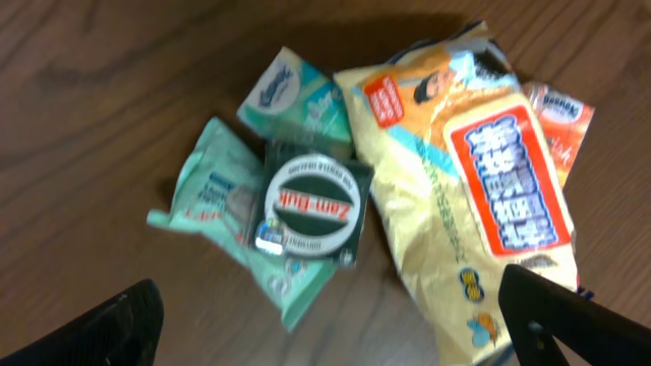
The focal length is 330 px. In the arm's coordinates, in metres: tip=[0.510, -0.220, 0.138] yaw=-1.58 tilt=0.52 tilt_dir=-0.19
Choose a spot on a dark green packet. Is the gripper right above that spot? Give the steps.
Dark green packet: at (310, 207)
Going straight down, the gripper lands at: (306, 257)
Gap right in the image ≈ 0.003 m
Gap up in the image ≈ 0.027 m
Image right, in the arm's axes = (cos(yaw), sin(yaw)) = (cos(-1.58), sin(-1.58)) = (-0.009, -1.000)
Image up, in the arm's axes = (-sin(yaw), cos(yaw)) = (1.000, -0.009)
Move = gap right × image right + gap up × image up = 0.003 × (-0.009, -1.000) + 0.027 × (1.000, -0.009) = (0.027, -0.003) m
Goal = tip + move = (0.510, -0.220) + (0.027, -0.003) = (0.537, -0.223) m
Distance to move = √(0.027² + (-0.003)²) = 0.027 m
Lined up (within 0.02 m)? 0.027 ≥ 0.02, so no
